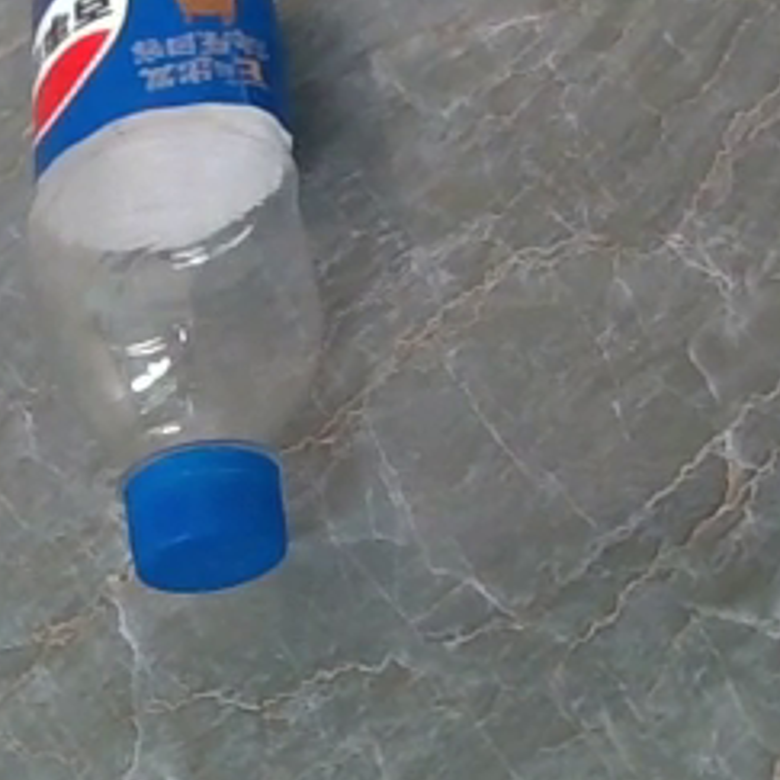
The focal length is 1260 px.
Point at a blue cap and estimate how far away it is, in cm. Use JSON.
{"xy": [207, 515], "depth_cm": 23.1}
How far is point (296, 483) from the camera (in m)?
0.271
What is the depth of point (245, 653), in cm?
25.8
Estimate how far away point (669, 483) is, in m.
0.232
